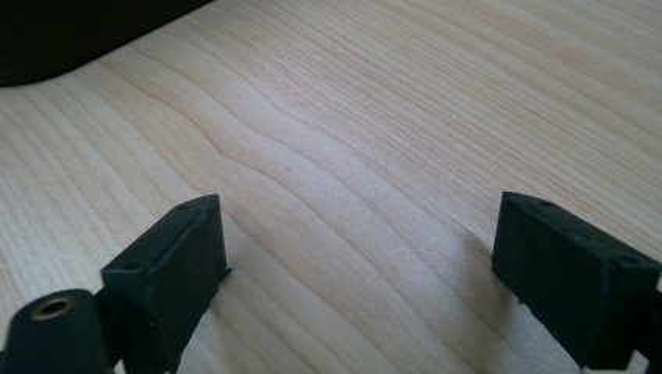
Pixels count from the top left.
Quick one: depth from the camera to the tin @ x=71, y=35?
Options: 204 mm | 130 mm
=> 130 mm
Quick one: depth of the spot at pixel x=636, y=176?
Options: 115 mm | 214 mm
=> 115 mm
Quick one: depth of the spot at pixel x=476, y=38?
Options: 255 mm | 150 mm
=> 150 mm
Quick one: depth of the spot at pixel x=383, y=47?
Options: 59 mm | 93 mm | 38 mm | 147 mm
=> 147 mm
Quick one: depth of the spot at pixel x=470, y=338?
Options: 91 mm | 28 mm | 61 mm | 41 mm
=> 91 mm
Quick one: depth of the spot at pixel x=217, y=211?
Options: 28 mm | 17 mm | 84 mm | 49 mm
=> 84 mm
